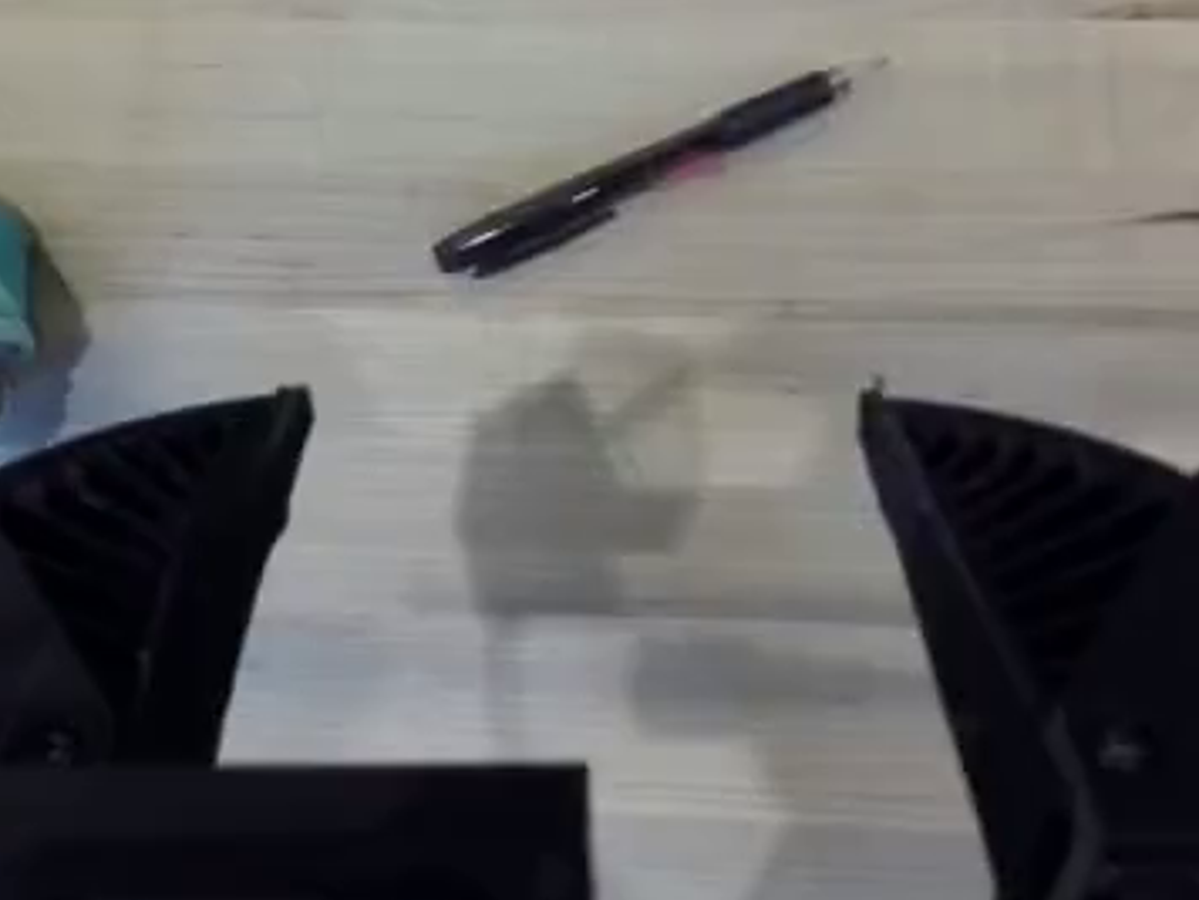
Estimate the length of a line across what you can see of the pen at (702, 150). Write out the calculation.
True span ≈ 13.8 cm
Edges: (436, 269), (855, 83)
Span in the image = sqrt((855 - 436)^2 + (269 - 83)^2) = 458 px
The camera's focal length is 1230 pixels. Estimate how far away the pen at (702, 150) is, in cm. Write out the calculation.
Distance = focal length * true span / span in the image = 1230 * 13.8 / 458 = 37.1 cm
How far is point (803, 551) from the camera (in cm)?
36.2
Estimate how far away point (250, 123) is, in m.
0.39
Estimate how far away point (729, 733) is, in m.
0.36
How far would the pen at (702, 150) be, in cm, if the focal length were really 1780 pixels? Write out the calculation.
Distance = focal length * true span / span in the image = 1780 * 13.8 / 458 = 53.6 cm
